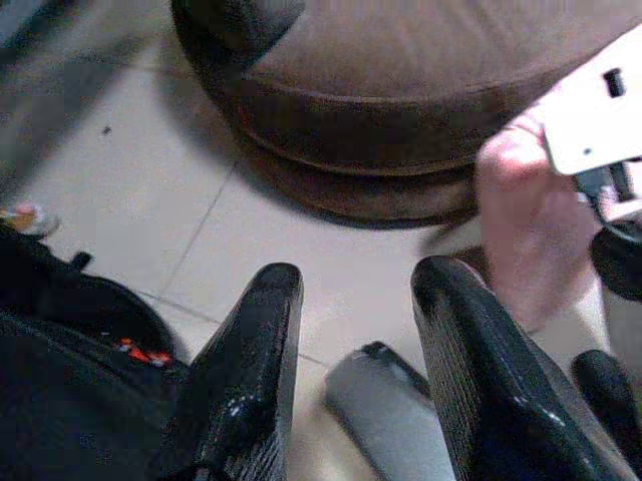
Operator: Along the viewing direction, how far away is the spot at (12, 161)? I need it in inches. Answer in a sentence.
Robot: The depth is 38.3 inches.
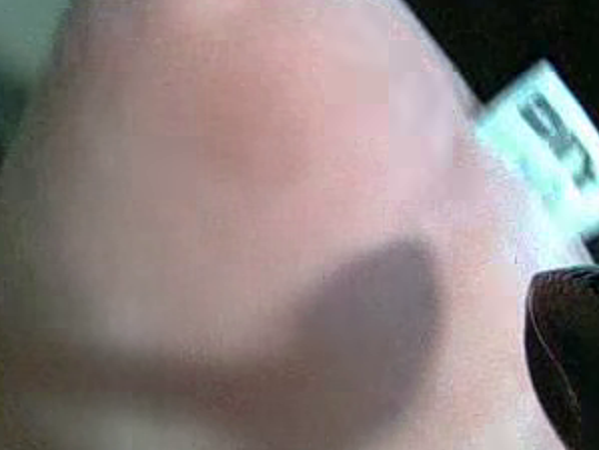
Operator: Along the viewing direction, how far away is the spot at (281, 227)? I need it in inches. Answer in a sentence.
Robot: The depth is 5.3 inches.
